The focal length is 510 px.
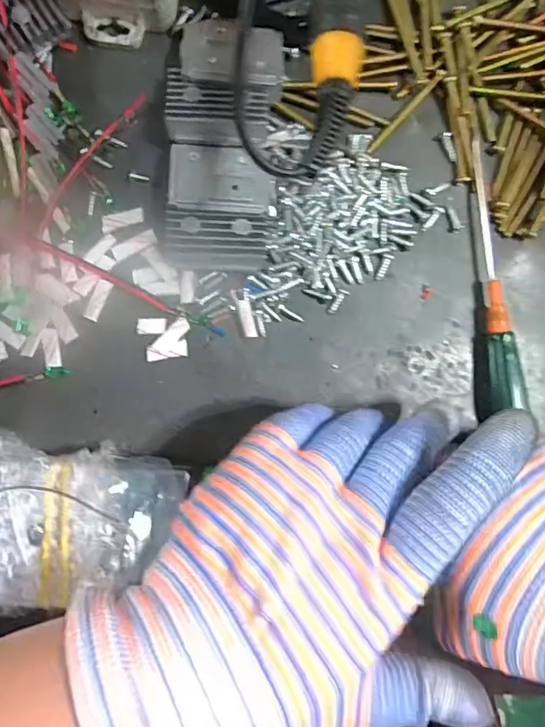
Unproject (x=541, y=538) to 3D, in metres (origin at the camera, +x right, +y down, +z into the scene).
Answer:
(0.094, 0.061, 0.178)

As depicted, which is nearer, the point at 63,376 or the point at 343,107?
the point at 343,107

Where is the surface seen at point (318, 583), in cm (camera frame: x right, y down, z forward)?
(1.5, 7.0, 16.3)

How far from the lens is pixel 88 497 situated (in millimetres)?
209

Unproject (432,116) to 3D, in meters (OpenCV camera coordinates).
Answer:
(0.081, -0.125, 0.259)

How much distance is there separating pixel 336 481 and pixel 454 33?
8.90 inches

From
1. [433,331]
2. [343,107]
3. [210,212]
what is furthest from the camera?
[433,331]

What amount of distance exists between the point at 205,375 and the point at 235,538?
0.316ft

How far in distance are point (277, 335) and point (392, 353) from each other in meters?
0.06

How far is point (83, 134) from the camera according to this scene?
0.24m

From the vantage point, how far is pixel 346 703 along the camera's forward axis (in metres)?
0.17

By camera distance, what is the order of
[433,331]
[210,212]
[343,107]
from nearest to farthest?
[343,107] < [210,212] < [433,331]

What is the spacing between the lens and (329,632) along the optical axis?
0.527 feet

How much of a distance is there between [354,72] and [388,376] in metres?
0.14

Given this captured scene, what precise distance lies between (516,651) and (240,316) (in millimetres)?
171

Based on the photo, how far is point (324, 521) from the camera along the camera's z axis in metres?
0.17

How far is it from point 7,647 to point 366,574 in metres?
0.13

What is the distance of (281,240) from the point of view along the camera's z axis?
0.24 meters

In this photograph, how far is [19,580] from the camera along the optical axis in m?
0.21

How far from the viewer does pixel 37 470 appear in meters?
0.21

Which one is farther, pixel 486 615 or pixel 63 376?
pixel 63 376

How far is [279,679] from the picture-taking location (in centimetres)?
15.6
